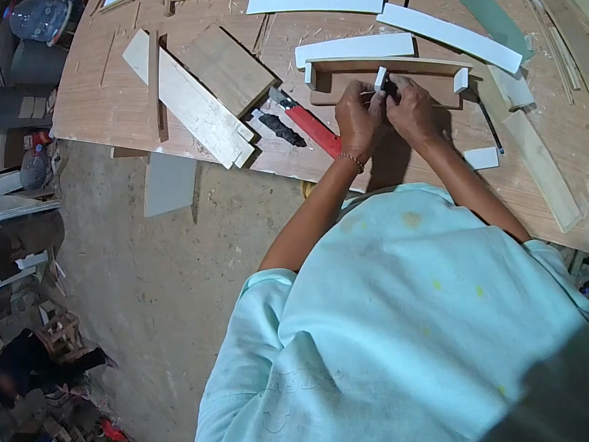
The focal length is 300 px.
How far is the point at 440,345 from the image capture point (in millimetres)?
177

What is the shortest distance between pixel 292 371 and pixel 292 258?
179 mm

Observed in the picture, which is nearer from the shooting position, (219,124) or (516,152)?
(516,152)

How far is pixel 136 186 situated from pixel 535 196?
1832 millimetres

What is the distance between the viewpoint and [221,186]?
1.440 metres

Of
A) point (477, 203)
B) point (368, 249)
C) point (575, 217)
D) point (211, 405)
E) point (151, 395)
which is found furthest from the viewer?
point (151, 395)

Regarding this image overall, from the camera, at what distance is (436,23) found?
380 mm

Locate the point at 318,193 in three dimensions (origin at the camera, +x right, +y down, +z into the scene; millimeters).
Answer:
(31, -35, 381)

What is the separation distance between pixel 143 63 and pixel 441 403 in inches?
30.35

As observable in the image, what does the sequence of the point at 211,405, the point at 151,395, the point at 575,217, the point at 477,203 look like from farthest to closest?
1. the point at 151,395
2. the point at 575,217
3. the point at 477,203
4. the point at 211,405

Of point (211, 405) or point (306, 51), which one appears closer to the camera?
point (211, 405)

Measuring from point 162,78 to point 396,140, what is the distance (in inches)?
19.93

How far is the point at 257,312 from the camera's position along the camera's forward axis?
284 millimetres

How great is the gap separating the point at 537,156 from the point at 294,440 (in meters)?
0.532

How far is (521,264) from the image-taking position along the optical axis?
0.201 meters

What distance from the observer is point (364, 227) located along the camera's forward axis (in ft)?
0.992

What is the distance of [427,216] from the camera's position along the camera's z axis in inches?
11.64

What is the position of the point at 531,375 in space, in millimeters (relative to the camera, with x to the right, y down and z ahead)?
(153, 108, 132)

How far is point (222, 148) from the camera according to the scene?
1.752 ft

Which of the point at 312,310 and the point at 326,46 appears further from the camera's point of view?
the point at 326,46

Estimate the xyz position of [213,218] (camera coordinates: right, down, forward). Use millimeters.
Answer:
(-417, -13, 1475)

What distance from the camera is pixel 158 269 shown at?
1.648 m

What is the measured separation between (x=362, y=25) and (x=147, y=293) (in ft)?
6.092
